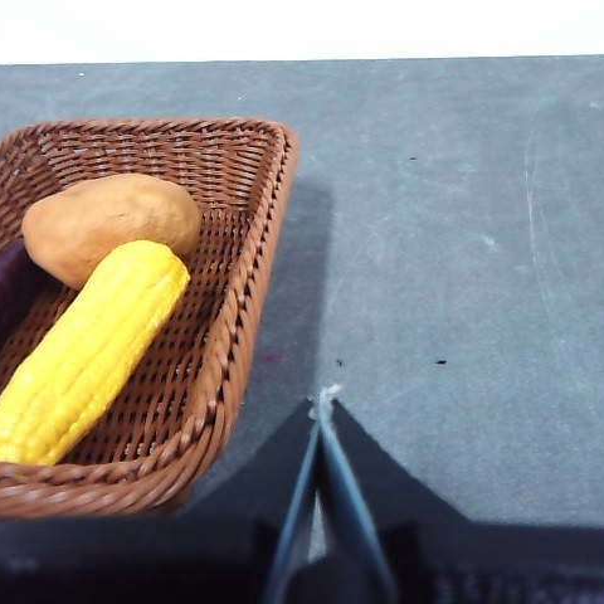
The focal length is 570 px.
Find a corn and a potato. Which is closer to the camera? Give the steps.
Corn: pixel (87, 351), depth ≈ 23.2 cm
Potato: pixel (111, 223), depth ≈ 28.7 cm
Compare the depths: 23.2 < 28.7
Answer: corn
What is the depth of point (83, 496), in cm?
16.4
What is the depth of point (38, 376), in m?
0.22
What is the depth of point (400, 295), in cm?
33.6
